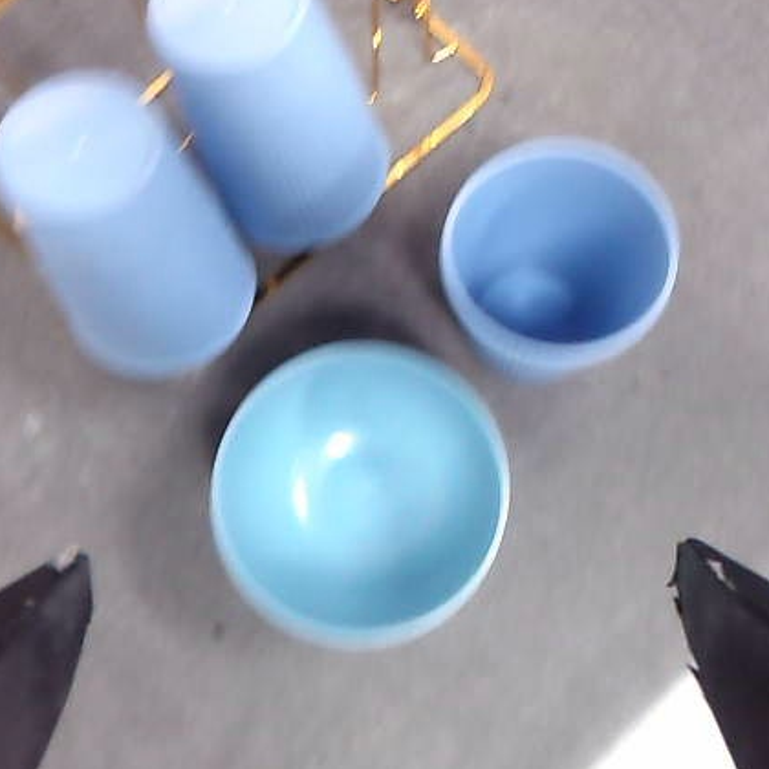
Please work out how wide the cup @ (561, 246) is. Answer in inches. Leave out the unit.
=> 3.5
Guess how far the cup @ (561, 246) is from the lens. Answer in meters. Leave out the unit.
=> 0.372
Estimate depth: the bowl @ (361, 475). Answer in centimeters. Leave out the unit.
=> 38.3
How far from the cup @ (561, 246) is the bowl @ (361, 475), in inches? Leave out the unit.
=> 5.4
